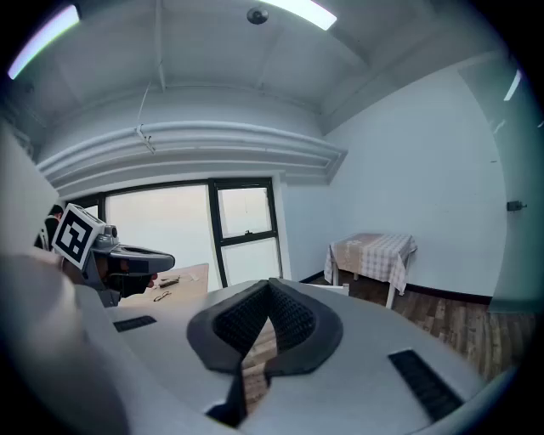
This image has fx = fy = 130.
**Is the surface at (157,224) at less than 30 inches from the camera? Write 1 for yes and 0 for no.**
0

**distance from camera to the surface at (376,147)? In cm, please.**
129.2 centimetres

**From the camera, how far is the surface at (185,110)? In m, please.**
1.147 metres

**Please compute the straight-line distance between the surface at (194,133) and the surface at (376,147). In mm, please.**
2151 millimetres

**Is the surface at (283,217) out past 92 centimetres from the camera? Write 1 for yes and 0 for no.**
1

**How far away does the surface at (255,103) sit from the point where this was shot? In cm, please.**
153.6 centimetres

